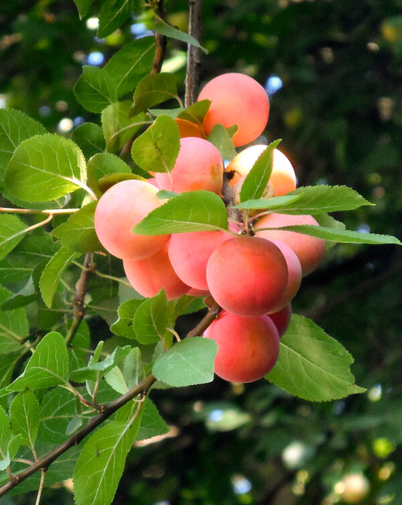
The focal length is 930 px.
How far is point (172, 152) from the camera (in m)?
0.42
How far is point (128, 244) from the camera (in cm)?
40.2
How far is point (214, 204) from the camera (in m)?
0.38
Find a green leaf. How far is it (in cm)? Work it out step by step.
Pixel: (340, 234)
Endpoints: (255, 229), (401, 243)
Apparent size = √((401 − 255)² + (243 − 229)²) = 147 px
True size ≈ 5.9 cm
Distance = focal length × true size / apparent size = 930 × 5.9 / 147 = 37.3 cm
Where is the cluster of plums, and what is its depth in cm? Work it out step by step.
Pixel: (218, 253)
Endpoints: (207, 84), (247, 381)
Apparent size = √((247 − 207)² + (381 − 84)²) = 300 px
True size ≈ 13.2 cm
Distance = focal length × true size / apparent size = 930 × 13.2 / 300 = 40.9 cm
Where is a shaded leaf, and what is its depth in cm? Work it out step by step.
Pixel: (313, 363)
Endpoints: (283, 335), (346, 396)
Apparent size = √((346 − 283)² + (396 − 335)²) = 88 px
True size ≈ 4.4 cm
Distance = focal length × true size / apparent size = 930 × 4.4 / 88 = 46.5 cm
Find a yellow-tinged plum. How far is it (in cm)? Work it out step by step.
Pixel: (125, 218)
Endpoints: (126, 180), (128, 257)
Apparent size = √((128 − 126)² + (257 − 180)²) = 77 px
True size ≈ 3.3 cm
Distance = focal length × true size / apparent size = 930 × 3.3 / 77 = 39.9 cm
